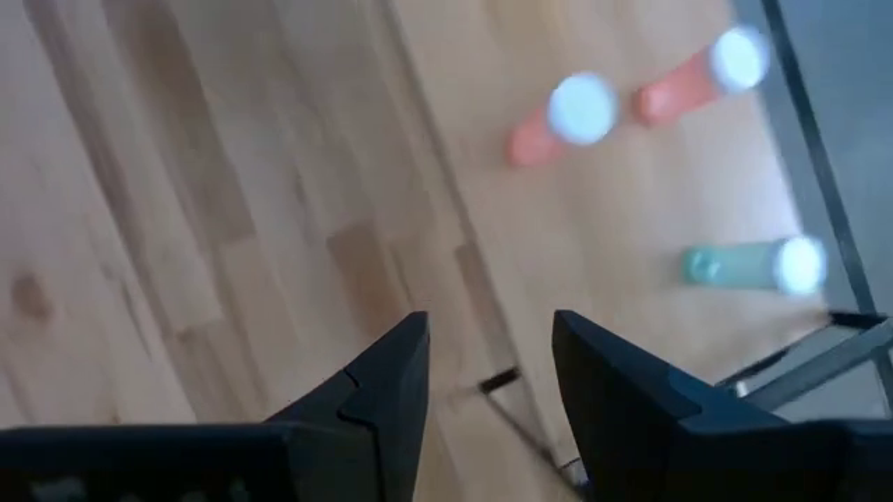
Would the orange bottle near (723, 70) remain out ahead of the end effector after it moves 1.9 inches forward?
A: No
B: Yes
B: Yes
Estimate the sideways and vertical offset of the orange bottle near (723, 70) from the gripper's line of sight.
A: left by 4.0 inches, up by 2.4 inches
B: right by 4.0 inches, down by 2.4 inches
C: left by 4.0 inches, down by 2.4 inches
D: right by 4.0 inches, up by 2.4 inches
D: right by 4.0 inches, up by 2.4 inches
